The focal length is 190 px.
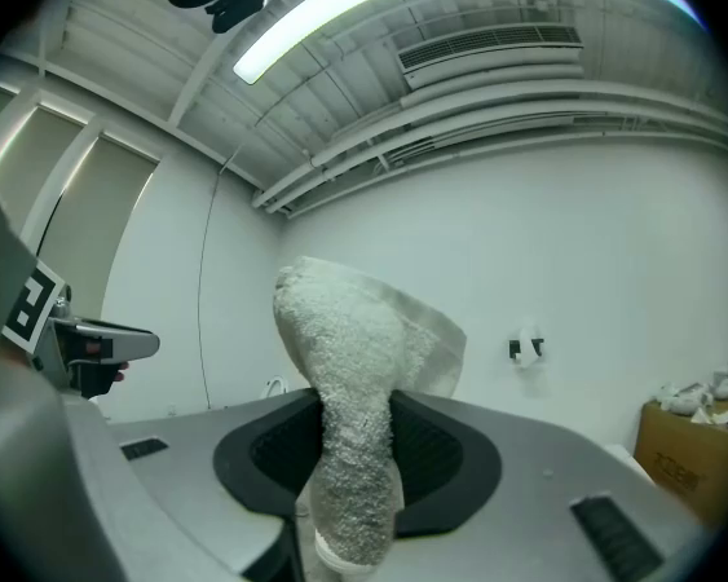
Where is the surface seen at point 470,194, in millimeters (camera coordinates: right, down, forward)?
(806, -729, 1290)

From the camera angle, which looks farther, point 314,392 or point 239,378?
point 239,378

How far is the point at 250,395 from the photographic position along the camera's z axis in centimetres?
173.2

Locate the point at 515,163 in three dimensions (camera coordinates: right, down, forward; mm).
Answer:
(1189, -994, 1140)

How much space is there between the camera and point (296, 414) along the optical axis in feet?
0.246

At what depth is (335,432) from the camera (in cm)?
8.9

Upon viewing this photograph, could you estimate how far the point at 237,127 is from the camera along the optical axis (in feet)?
4.398

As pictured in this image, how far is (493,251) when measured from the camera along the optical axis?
1136 mm

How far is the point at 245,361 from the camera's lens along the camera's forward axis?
5.784 feet

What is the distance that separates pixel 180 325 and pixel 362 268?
167.4 cm

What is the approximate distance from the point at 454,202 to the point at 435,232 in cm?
29.2

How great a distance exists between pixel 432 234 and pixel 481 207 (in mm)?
416

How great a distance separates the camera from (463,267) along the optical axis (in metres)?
1.217

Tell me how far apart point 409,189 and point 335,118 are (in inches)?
37.14

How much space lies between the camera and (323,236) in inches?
77.29

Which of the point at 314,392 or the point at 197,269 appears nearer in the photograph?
the point at 314,392

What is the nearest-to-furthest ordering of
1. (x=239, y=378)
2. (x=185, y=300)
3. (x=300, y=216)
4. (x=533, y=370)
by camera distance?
(x=533, y=370) → (x=185, y=300) → (x=239, y=378) → (x=300, y=216)

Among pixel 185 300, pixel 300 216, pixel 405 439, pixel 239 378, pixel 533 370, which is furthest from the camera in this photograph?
pixel 300 216

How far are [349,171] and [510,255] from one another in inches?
73.91

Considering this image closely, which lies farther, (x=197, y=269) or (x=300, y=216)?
(x=300, y=216)

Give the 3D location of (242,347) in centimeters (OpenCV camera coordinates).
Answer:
(-125.2, 58.3, 176.8)

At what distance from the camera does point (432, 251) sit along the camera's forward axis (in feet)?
4.426

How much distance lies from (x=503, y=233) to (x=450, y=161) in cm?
81.8
